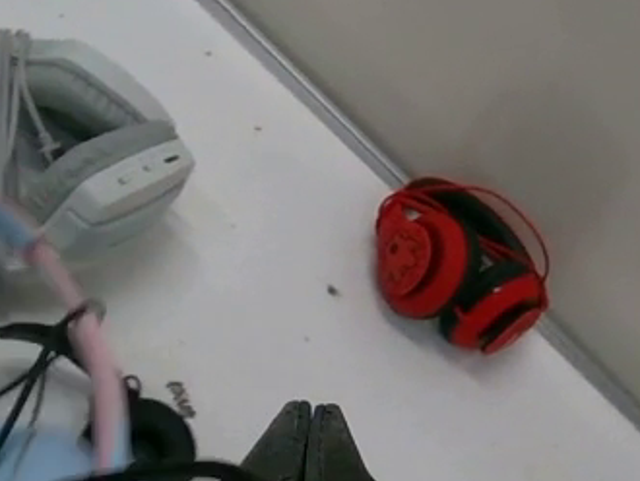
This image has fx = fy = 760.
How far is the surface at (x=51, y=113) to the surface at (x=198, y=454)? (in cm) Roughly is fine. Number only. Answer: 24
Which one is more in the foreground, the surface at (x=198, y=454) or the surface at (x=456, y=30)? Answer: surface at (x=198, y=454)
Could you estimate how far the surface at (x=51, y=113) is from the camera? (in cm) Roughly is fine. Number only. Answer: 51
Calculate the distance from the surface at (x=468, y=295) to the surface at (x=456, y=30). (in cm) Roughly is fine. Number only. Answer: 23
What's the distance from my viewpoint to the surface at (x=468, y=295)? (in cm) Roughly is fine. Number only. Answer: 60
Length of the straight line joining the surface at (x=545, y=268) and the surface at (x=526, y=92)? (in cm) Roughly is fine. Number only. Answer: 18
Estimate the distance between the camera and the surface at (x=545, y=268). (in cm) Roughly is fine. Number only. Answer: 74
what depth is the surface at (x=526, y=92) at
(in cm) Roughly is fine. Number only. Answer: 66
